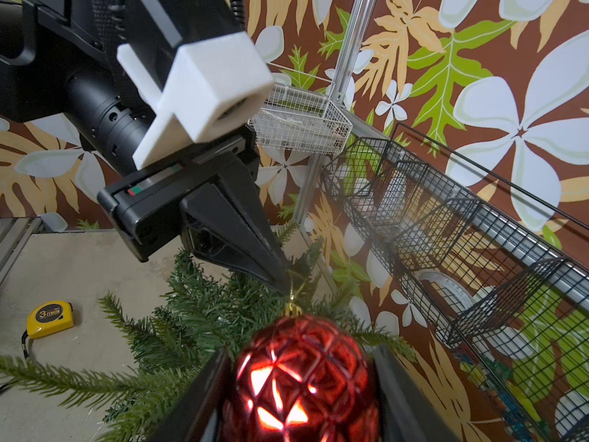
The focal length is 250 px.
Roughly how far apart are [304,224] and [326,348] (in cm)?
85.5

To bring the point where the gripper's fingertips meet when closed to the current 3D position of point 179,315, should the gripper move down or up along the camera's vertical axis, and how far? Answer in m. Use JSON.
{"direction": "down", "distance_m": 0.029}

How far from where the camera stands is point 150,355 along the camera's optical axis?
0.22 meters

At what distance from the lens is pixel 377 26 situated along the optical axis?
0.59 metres

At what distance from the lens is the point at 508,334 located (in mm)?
359

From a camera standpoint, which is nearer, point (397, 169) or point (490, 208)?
point (490, 208)

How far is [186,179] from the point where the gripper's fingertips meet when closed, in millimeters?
106

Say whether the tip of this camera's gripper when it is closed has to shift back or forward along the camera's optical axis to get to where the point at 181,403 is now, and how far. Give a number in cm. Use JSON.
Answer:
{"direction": "back", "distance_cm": 3.1}

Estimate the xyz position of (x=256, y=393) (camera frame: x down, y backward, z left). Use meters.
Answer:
(0.048, -0.074, 0.011)

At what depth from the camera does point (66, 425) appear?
1.203 ft

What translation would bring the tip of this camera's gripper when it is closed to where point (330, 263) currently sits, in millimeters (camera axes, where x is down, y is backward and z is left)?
(77, -692, -113)

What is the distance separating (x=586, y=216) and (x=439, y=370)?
0.33 metres

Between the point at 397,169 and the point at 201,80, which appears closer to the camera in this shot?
the point at 201,80

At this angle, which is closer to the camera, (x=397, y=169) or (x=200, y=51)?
(x=200, y=51)

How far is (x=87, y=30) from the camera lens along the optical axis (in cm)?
14.6

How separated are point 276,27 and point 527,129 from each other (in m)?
0.54

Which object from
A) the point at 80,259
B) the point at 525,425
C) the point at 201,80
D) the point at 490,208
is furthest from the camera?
the point at 80,259

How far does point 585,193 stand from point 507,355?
0.756 feet

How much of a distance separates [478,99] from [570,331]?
0.32 metres

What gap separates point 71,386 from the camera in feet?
0.52

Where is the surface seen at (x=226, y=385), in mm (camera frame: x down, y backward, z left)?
(47, -76, 21)

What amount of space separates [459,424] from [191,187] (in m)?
0.57

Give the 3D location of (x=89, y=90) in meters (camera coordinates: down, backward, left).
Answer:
(-0.082, -0.169, 0.138)

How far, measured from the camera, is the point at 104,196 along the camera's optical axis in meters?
0.12

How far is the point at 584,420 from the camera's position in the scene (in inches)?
11.25

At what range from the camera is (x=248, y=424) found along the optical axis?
71 millimetres

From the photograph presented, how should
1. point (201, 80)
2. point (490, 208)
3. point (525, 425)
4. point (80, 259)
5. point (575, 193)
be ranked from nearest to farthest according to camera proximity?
1. point (201, 80)
2. point (525, 425)
3. point (575, 193)
4. point (490, 208)
5. point (80, 259)
